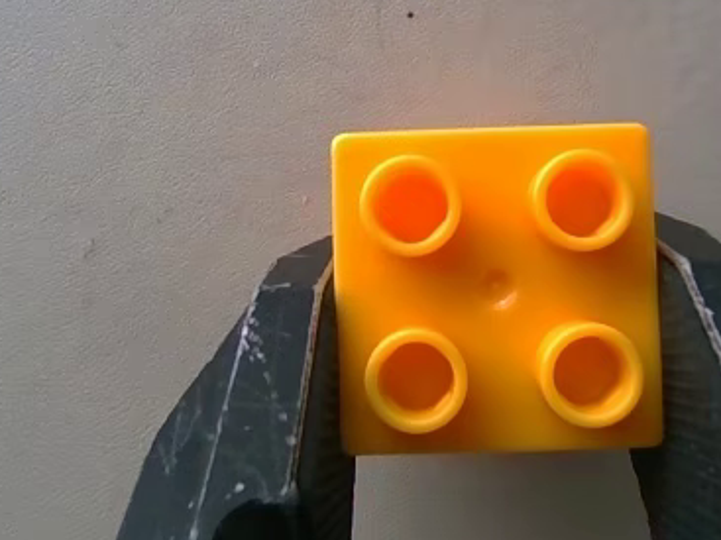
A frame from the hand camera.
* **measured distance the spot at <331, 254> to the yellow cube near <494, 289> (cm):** 2.1
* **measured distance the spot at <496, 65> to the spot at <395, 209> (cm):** 4.0
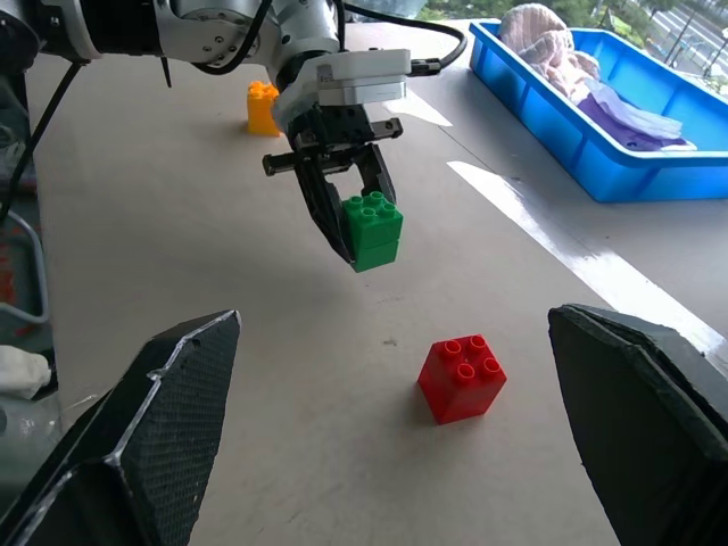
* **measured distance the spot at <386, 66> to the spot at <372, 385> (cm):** 17.0
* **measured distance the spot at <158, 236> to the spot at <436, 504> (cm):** 24.1
